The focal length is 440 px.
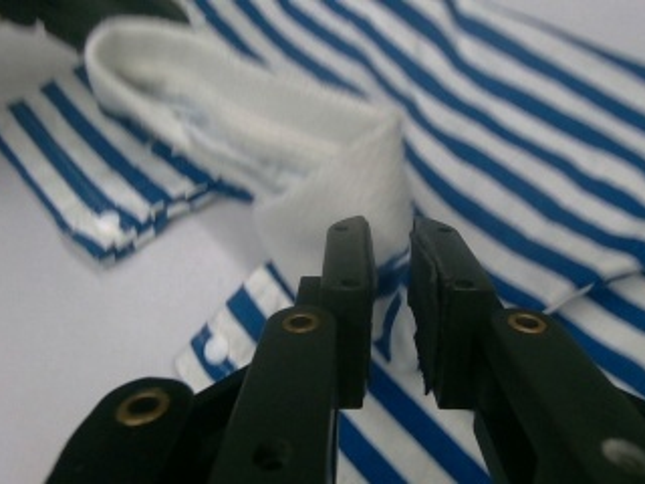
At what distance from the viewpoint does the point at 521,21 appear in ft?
0.681

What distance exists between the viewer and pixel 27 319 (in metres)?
0.173

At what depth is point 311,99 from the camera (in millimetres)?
151

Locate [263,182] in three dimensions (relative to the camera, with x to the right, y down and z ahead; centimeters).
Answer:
(-2.2, -2.2, 16.6)

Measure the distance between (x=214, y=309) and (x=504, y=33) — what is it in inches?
7.20

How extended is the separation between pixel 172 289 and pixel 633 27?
0.237 metres

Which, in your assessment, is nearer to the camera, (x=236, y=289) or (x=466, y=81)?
(x=236, y=289)

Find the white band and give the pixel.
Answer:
(261, 130)

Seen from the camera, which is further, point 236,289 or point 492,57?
point 492,57

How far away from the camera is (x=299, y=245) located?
0.479 feet

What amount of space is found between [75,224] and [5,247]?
3.1cm

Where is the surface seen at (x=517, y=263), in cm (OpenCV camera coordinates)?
(6.9, 0.8, 15.0)

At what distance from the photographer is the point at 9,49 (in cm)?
26.3

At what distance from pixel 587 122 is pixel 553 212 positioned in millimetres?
49

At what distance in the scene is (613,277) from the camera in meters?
0.142

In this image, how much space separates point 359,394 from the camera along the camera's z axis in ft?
0.259

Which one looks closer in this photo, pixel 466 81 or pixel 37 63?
pixel 466 81

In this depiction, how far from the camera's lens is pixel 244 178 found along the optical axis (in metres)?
0.168
